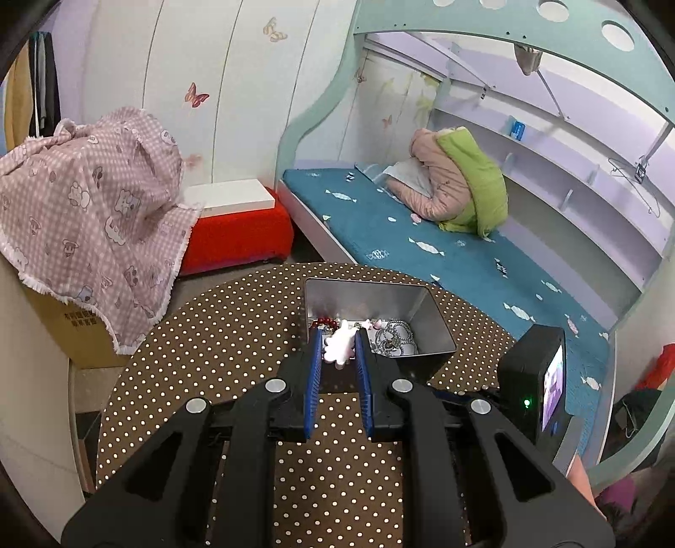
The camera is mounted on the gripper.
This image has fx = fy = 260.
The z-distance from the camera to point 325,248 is 109.7 cm.
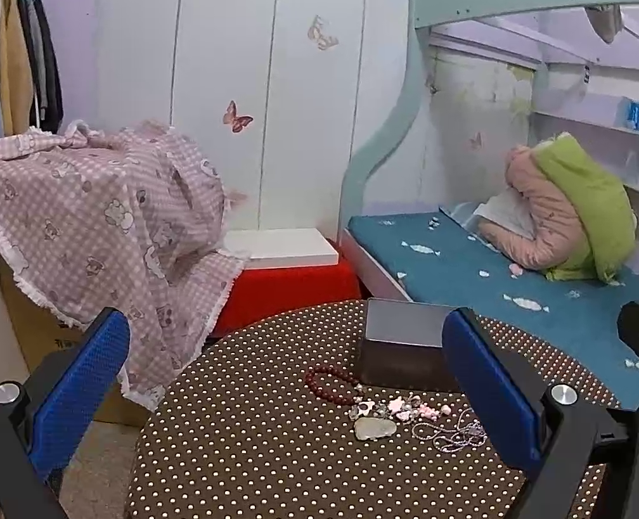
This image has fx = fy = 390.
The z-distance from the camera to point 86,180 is 74.6 cm.
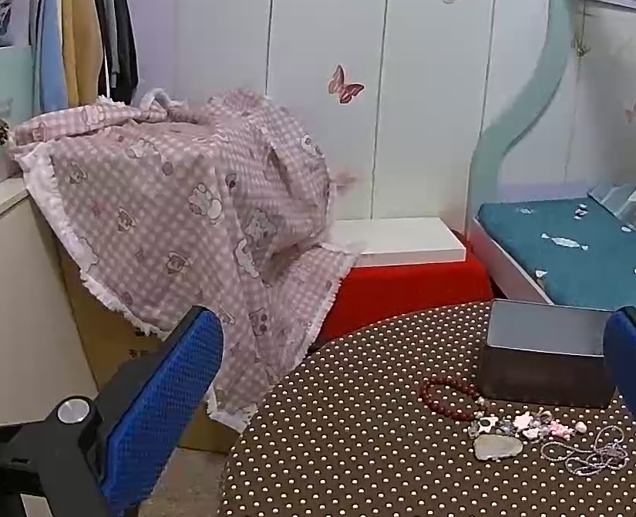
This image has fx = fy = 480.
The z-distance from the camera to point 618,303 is 105.7 cm.
